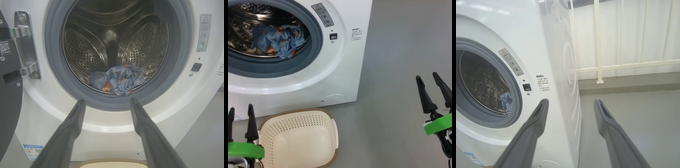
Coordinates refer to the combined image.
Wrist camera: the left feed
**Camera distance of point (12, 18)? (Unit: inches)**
8.1 inches

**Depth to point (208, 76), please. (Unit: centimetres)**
29.2 centimetres

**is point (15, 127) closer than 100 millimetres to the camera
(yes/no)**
no

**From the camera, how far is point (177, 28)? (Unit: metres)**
0.252 metres

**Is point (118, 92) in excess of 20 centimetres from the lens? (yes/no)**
yes

